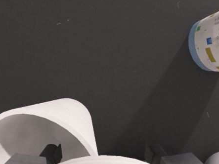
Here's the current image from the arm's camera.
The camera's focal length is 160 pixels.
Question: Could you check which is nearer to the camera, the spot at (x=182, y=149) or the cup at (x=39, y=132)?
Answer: the cup at (x=39, y=132)

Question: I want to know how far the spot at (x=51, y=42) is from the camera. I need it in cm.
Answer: approximately 17.5 cm

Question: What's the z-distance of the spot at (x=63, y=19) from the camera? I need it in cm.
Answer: approximately 17.3 cm

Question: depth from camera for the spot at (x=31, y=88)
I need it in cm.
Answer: approximately 17.8 cm

